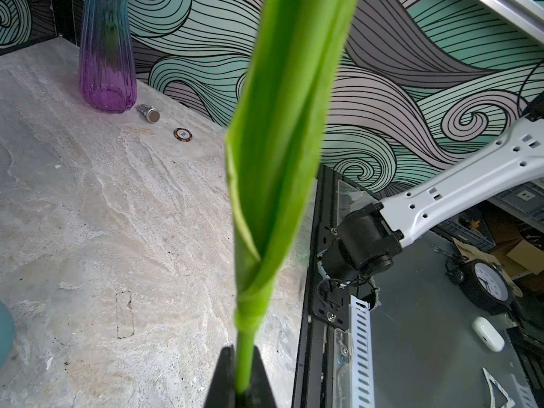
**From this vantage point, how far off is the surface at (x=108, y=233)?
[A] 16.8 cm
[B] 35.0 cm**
[B] 35.0 cm

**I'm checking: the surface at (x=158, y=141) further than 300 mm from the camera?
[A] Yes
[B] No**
[A] Yes

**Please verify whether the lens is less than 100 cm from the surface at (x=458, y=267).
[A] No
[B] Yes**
[B] Yes

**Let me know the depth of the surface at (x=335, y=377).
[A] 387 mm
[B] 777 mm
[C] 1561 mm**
[A] 387 mm

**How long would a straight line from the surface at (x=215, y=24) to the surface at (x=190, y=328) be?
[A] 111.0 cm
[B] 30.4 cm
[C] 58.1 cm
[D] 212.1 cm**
[C] 58.1 cm

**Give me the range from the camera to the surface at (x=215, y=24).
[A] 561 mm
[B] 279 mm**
[A] 561 mm

